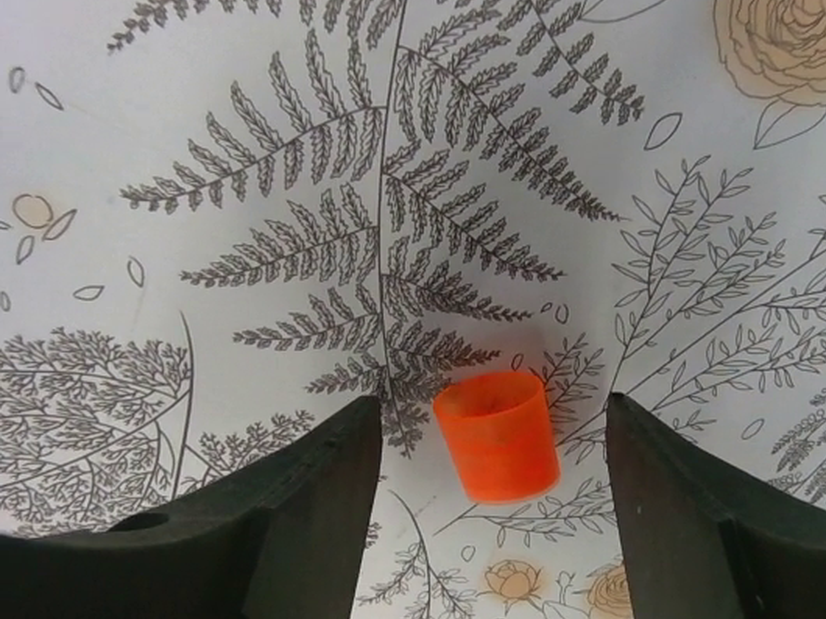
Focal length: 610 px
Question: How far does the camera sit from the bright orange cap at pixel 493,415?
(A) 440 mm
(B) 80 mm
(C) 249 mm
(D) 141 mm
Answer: D

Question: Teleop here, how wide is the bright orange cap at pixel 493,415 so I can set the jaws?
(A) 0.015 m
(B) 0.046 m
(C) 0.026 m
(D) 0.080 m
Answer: C

